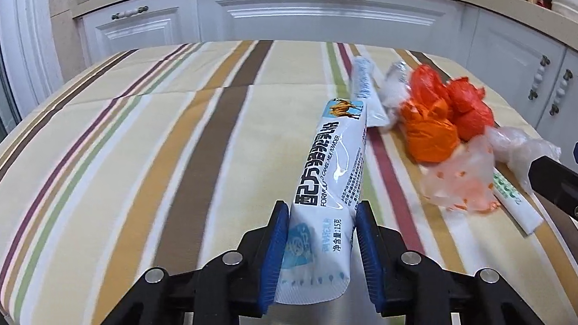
In the picture, would the white camel milk powder sachet at x=331, y=180 be moved right or left to get to the striped cloth at x=131, y=146? left
Is the white camel milk powder sachet at x=331, y=180 at a larger or smaller distance from the camera than the striped cloth at x=131, y=146? Say farther or closer. closer
Assess: is the white camel milk powder sachet at x=331, y=180 too wide for a finger spread of 11 mm? yes
